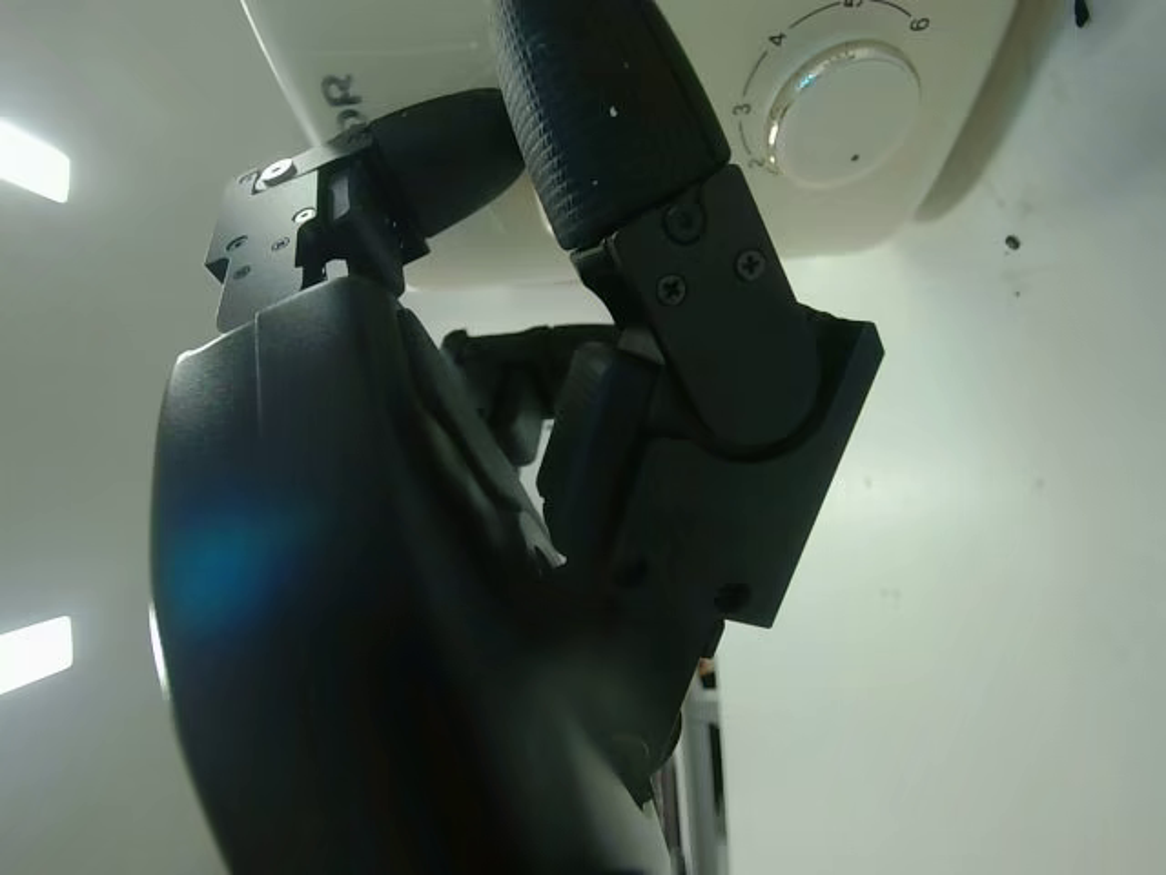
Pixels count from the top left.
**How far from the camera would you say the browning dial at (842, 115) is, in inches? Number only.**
4.5

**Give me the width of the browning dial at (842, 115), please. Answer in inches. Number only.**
1.1

